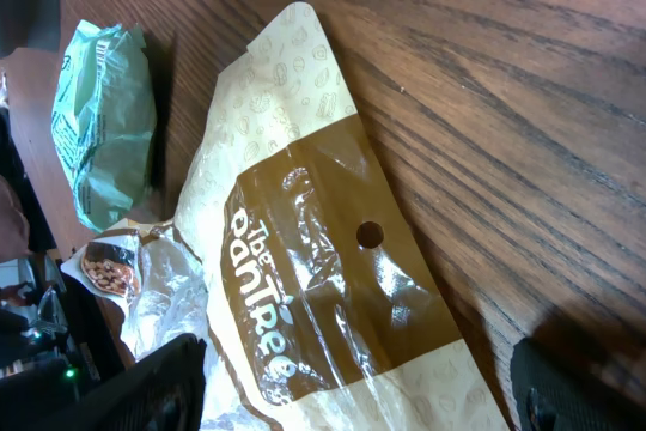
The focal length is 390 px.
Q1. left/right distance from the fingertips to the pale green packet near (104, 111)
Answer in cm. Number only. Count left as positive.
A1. 13.3

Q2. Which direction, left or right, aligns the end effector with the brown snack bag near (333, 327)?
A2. left

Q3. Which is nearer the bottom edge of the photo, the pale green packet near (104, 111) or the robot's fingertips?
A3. the robot's fingertips

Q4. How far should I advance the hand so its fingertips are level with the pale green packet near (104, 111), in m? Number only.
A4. 0.124

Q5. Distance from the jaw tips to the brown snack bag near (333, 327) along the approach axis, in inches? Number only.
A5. 0.6

